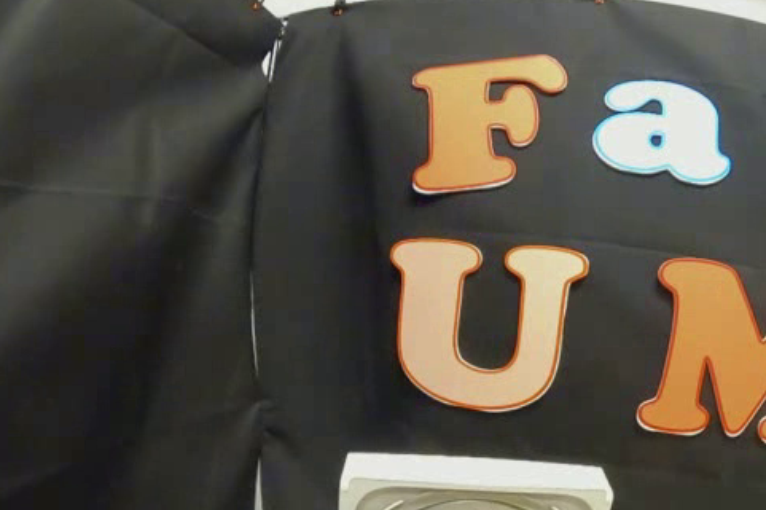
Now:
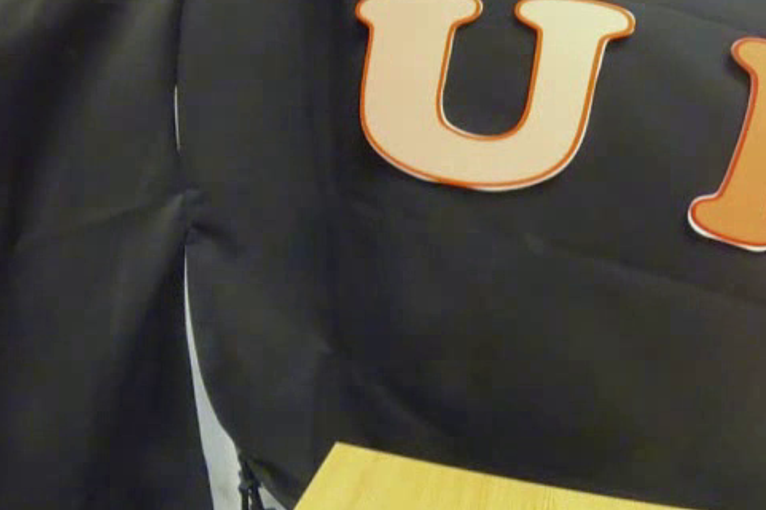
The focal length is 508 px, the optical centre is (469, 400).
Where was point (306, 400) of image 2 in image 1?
out of view
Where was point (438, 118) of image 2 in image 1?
[455, 356]
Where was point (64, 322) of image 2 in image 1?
[169, 490]
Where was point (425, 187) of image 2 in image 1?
[446, 408]
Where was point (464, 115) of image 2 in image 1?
[473, 352]
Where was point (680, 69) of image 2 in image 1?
[623, 297]
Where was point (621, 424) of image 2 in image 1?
out of view
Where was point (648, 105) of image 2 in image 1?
[601, 338]
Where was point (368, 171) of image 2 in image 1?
[406, 394]
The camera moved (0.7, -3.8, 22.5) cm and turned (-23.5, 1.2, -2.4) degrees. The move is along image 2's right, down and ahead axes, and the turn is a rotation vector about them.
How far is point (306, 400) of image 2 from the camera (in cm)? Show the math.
Match in image 1: out of view, so can't triangulate
Depth by eye ~ 85.3 cm
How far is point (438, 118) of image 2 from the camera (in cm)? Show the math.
Match in image 1: (455, 356)
Lens distortion: too large to triangulate
Depth by eye ~ 49.2 cm
